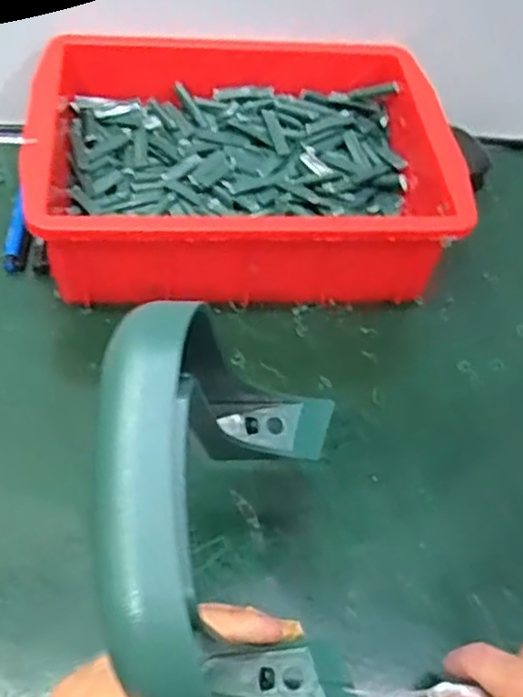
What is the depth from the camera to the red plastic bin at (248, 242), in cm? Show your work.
Edges: (17, 177), (476, 177)
Actual size parallel to the image plane ≈ 29.5 cm
Size in the image = 476 − 17 = 459 px
Focal length ≈ 720 px
Distance = focal length × actual size / size in the image = 720 × 29.5 / 459 = 46.3 cm
